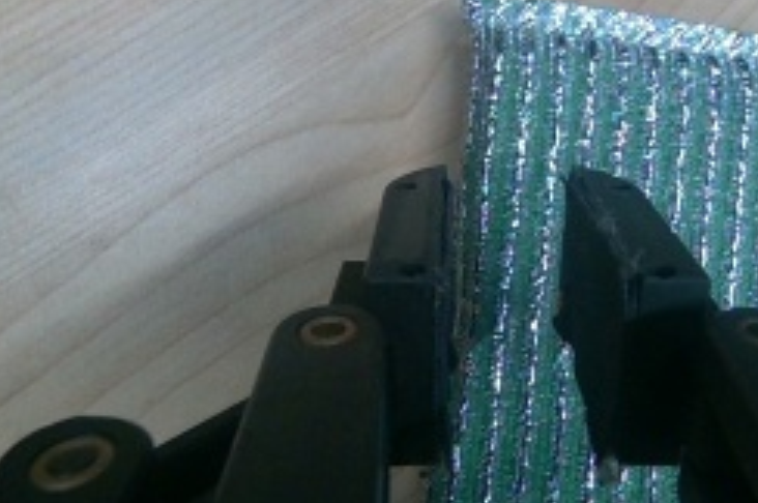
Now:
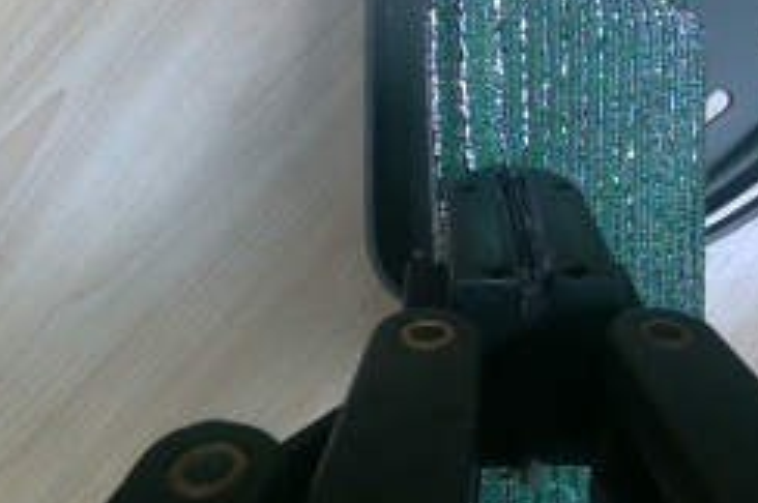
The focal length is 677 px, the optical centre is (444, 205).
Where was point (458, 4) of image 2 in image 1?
moved
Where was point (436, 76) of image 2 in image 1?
moved
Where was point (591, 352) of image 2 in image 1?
on the gripper
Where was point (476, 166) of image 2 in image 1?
moved
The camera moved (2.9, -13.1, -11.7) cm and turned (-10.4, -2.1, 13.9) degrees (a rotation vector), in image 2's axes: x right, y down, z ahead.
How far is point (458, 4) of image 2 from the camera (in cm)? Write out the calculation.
Match in image 1: it moved, so can't triangulate
Depth by eye ~ 12.6 cm
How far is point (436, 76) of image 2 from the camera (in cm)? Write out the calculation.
Match in image 1: it moved, so can't triangulate
Depth by eye ~ 12.9 cm
